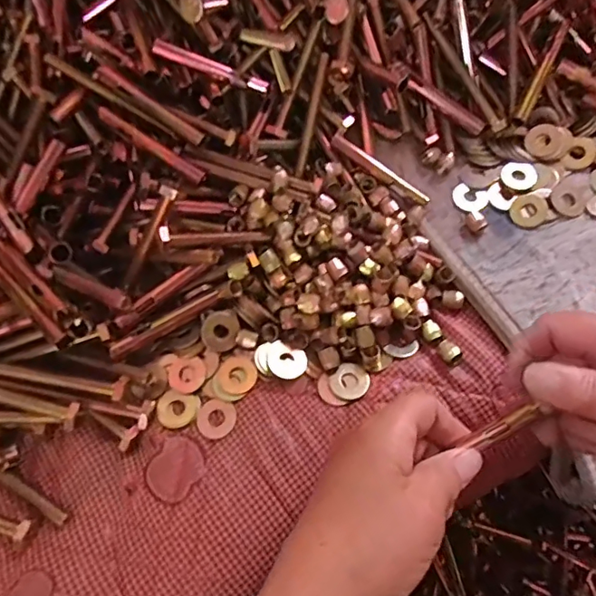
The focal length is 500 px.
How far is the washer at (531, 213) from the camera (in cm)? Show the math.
Edges: (508, 211), (548, 211)
Physical size ≈ 2.8 cm
Size in pixels = 548 − 508 = 40 px
Distance from the camera = focal length × physical size ÷ size in pixels = 500 × 2.8 ÷ 40 = 35.0 cm
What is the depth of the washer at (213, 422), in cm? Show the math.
Edges: (216, 398), (216, 440)
Physical size ≈ 2.5 cm
Size in pixels = 440 − 398 = 42 px
Distance from the camera = focal length × physical size ÷ size in pixels = 500 × 2.5 ÷ 42 = 29.8 cm
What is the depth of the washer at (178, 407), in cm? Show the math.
Edges: (156, 406), (200, 406)
Physical size ≈ 2.7 cm
Size in pixels = 200 − 156 = 44 px
Distance from the camera = focal length × physical size ÷ size in pixels = 500 × 2.7 ÷ 44 = 30.7 cm
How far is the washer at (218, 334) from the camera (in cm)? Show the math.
Edges: (220, 310), (220, 353)
Physical size ≈ 2.8 cm
Size in pixels = 353 − 310 = 43 px
Distance from the camera = focal length × physical size ÷ size in pixels = 500 × 2.8 ÷ 43 = 32.6 cm
